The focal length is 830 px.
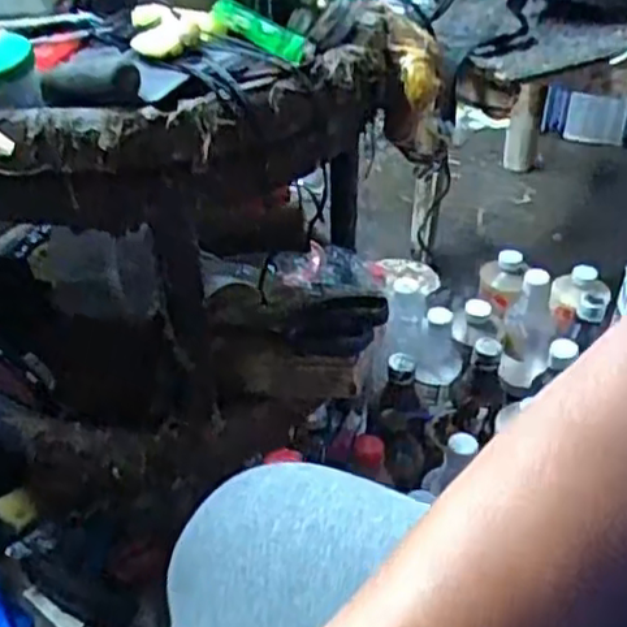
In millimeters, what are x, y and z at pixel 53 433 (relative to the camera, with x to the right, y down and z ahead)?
(-206, 96, 665)

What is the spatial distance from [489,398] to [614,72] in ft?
1.372

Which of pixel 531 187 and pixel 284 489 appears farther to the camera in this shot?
pixel 531 187

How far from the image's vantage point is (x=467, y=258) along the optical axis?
4.461ft

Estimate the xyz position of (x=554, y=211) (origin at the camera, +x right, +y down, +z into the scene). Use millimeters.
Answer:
(424, -180, 1454)

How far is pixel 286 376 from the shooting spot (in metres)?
0.666

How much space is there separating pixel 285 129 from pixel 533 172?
1095mm

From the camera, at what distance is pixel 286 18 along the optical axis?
0.620 metres

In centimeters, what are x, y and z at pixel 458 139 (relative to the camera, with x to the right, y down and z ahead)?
(27.4, -32.9, 156.8)

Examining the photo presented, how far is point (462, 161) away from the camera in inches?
60.80

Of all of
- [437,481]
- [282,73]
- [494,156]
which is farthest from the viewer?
[494,156]

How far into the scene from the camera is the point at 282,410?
27.20 inches

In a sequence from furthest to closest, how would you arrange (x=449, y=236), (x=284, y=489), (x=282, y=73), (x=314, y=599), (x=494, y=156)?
(x=494, y=156)
(x=449, y=236)
(x=282, y=73)
(x=284, y=489)
(x=314, y=599)

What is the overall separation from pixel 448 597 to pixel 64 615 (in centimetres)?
69.6

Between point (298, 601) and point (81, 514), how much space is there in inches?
19.37

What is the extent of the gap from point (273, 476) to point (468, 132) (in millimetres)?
1234

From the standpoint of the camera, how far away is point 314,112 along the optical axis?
1.804 feet

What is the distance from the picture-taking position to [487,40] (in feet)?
3.246

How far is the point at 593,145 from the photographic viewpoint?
1.608 metres

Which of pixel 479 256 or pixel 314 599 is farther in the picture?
pixel 479 256

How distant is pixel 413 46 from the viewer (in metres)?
0.623

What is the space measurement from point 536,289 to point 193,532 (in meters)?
0.633

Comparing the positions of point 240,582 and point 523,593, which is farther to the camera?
point 240,582
